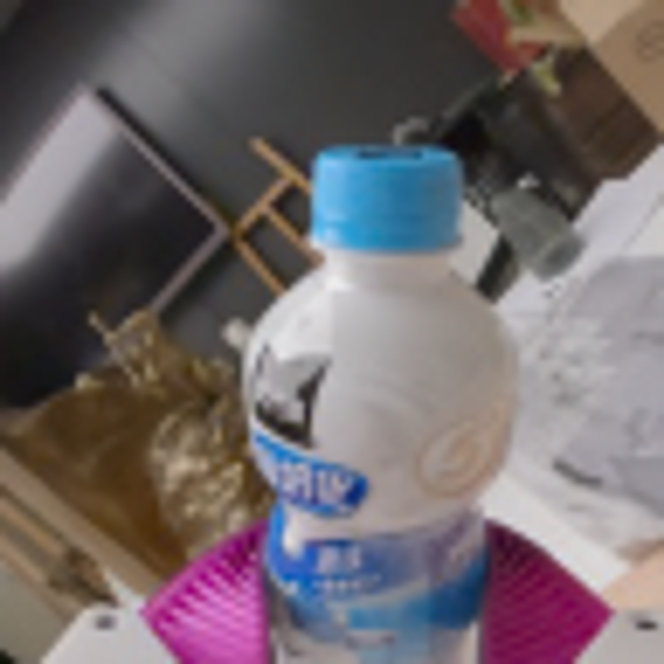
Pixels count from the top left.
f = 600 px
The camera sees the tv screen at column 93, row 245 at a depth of 239 cm.
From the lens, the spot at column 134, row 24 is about 220 cm away.
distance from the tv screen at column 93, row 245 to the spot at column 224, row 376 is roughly 196 cm
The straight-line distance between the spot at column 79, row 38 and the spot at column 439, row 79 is 155 cm.
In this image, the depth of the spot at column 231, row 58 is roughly 221 cm.
